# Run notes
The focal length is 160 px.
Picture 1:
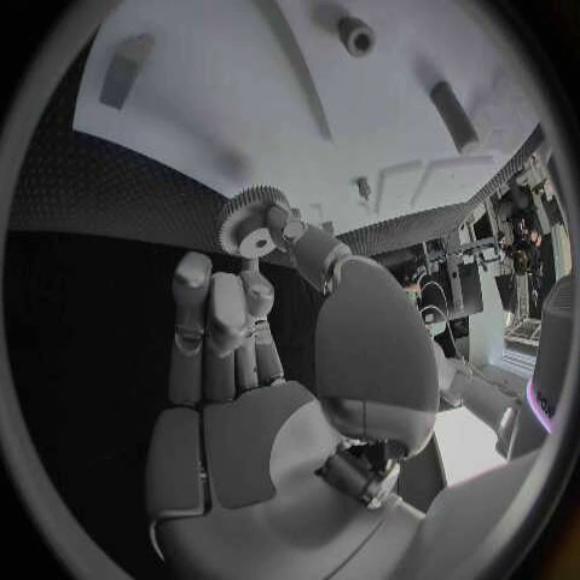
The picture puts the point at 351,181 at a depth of 16.6 centimeters.
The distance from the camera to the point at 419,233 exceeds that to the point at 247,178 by 26.2 centimeters.
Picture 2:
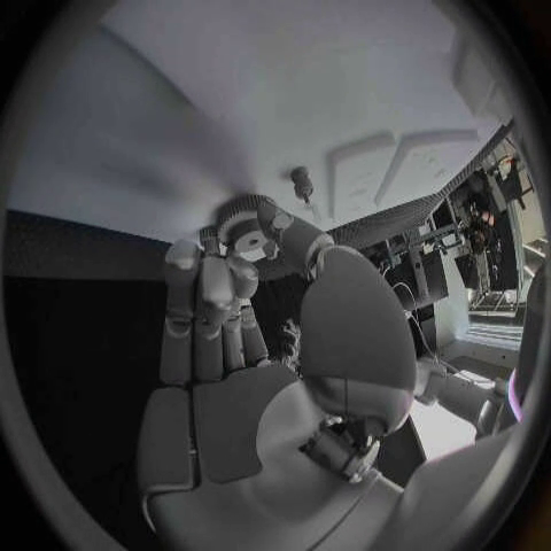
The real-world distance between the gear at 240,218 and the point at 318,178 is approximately 7.0 centimeters.
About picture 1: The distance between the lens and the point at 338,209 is 23.1 centimeters.
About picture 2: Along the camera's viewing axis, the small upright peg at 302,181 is 10.0 centimeters out.
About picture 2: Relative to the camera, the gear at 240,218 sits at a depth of 12.0 centimeters.
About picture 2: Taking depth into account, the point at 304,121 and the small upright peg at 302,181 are 3.7 centimeters apart.
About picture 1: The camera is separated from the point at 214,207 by 17.7 centimeters.
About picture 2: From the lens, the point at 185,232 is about 13.8 centimeters away.
